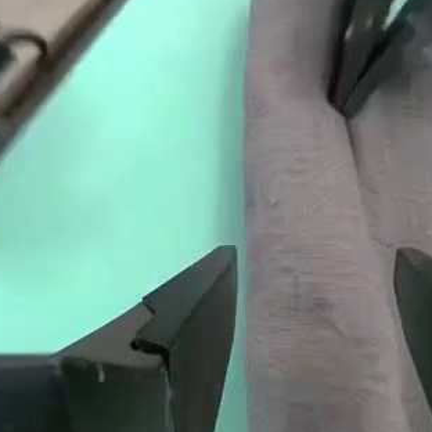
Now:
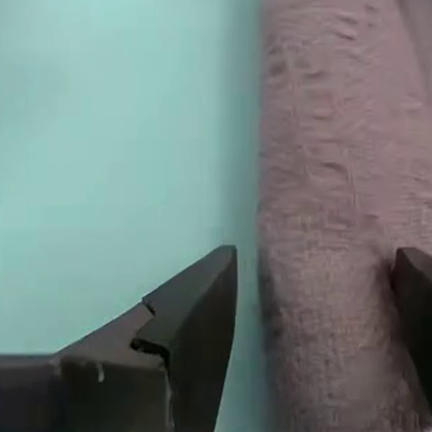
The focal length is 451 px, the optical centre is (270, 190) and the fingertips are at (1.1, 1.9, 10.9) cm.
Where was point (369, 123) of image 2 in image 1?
[322, 237]
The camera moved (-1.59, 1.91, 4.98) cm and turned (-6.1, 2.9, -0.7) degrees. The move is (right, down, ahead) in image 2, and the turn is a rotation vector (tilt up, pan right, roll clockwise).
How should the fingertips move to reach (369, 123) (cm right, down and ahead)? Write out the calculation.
In image 1: (322, 237)
Lens distortion: small
With the camera's turn undone = (322, 237) rotated by (6.1, -2.9, 0.7) degrees = (298, 189)
Shift in x = 298 - 369 = -71 px
Pixels from centre = 298 - 270 = 28 px
Depth = (focal length * move right - pixels from centre * move ahead) / shift = (451 * (-1.59) - 28 * 4.98) / (-71) = (-717.09 - 139.44) / (-71) = -856.53 / (-71) = 12.1 cm
Right of the camera = (x - centre x) * depth / focal length = (369 - 270) * 12.1 / 451 = 2.7 cm
Down from the camera = (y - centre y) * depth / focal length = (123 - 190) * 12.1 / 451 = -1.8 cm
From the fingertips = (right, down, depth) - fingertips = (2.7, -1.8, 12.1) - (1.1, 1.9, 10.9) = (1.6, -3.7, 1.2) cm
Between the fingers? no
